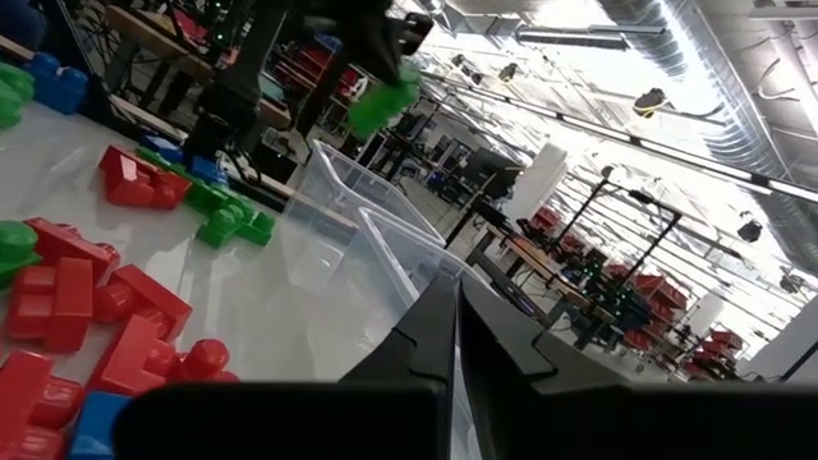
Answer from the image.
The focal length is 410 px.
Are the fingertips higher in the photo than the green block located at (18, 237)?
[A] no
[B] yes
[A]
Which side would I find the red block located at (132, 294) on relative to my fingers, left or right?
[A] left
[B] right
[A]
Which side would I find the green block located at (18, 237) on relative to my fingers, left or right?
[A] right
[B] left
[B]
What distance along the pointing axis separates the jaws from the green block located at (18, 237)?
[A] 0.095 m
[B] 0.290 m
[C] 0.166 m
[C]
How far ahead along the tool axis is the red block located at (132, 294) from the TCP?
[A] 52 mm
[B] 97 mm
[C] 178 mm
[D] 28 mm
[C]
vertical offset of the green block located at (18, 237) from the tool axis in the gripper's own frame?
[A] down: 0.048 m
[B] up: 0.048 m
[A]
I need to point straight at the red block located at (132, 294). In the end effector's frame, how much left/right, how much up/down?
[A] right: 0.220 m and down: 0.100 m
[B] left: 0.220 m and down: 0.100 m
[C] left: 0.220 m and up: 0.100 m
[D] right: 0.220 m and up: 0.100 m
[B]
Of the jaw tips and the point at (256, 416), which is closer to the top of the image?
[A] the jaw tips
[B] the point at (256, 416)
[A]
